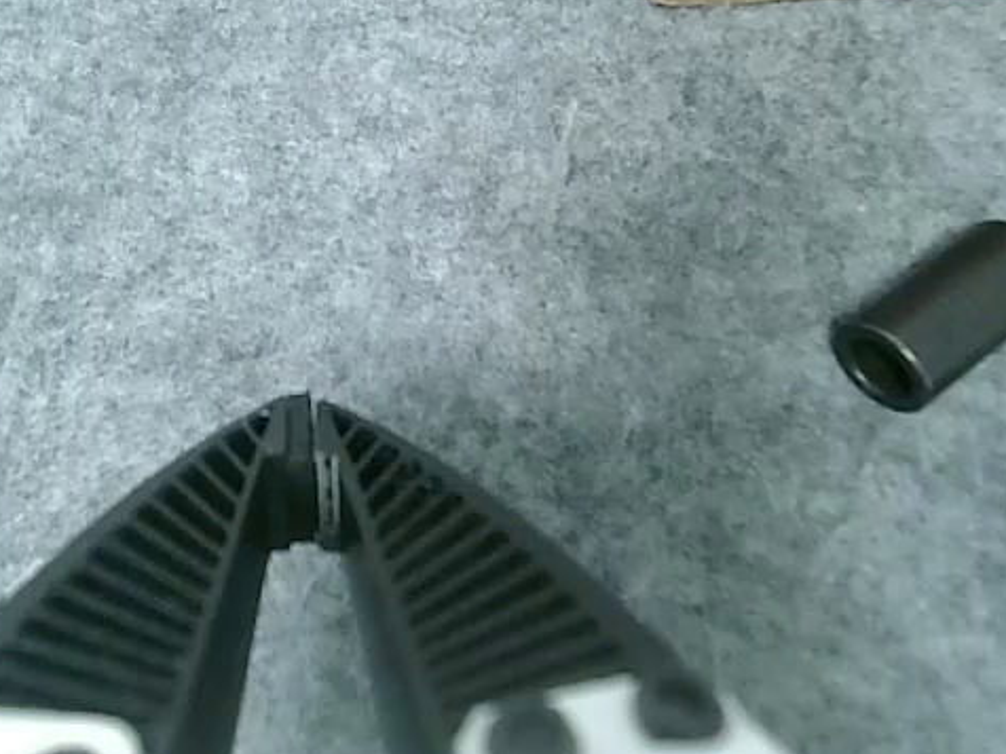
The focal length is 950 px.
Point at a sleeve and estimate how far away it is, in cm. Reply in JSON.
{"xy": [945, 313], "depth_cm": 15.4}
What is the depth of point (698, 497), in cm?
15.9
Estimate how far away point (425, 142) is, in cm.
18.0
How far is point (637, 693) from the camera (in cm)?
7.6
